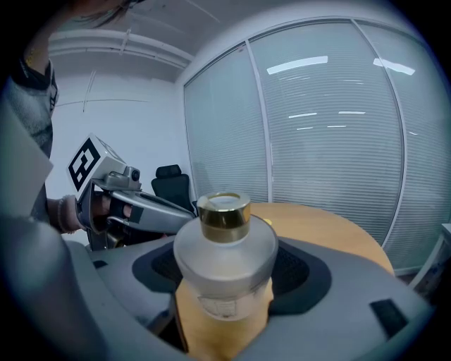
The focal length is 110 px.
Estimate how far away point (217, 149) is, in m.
1.12
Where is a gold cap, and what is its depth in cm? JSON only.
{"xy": [224, 215], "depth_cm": 6.0}
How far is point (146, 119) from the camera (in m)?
1.15
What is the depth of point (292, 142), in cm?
68.4
